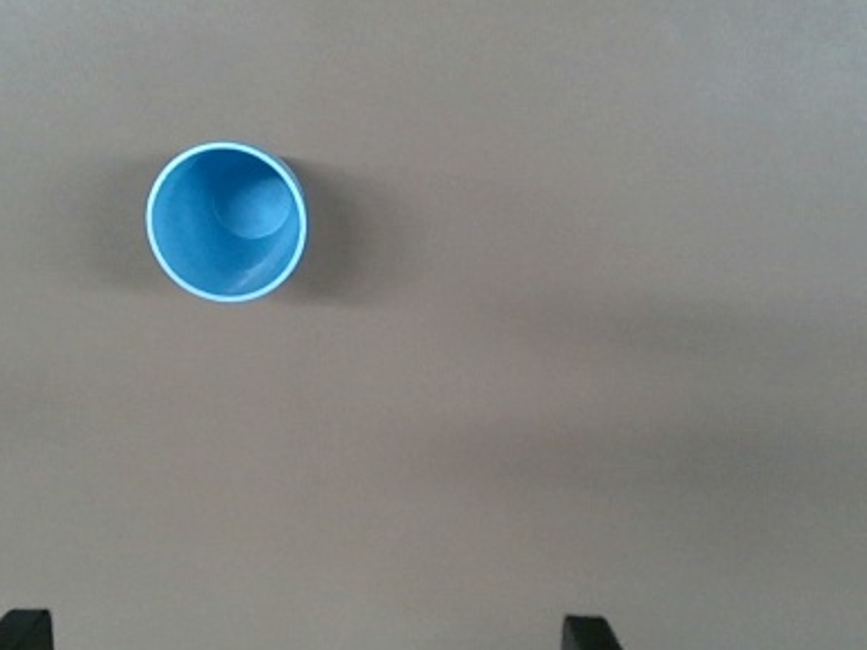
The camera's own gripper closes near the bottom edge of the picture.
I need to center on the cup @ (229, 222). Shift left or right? left
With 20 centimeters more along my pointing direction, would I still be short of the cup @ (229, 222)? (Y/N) Y
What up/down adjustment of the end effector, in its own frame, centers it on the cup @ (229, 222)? up by 7.6 centimeters
